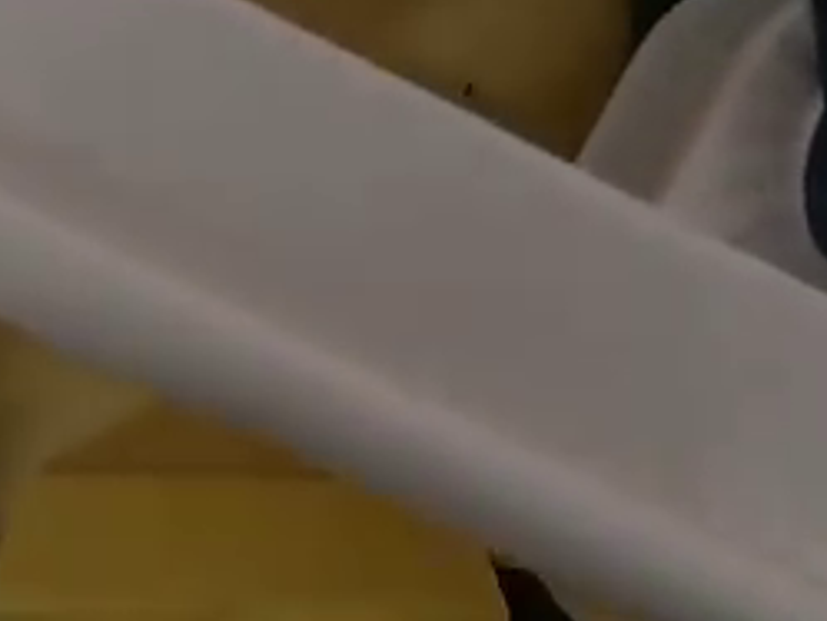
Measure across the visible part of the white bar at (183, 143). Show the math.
Actual span: about 1.6 cm
Edges: (80, 352), (251, 7)
Apparent span = sqrt((251 - 80)^2 + (352 - 7)^2) = 385 px
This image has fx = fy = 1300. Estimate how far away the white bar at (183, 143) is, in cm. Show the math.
Depth = focal length * actual span / apparent span = 1300 * 1.6 / 385 = 5.4 cm
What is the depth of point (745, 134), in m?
0.06
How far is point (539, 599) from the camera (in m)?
0.09
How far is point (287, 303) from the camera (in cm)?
5.3
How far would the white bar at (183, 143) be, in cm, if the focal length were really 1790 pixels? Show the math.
Depth = focal length * actual span / apparent span = 1790 * 1.6 / 385 = 7.4 cm
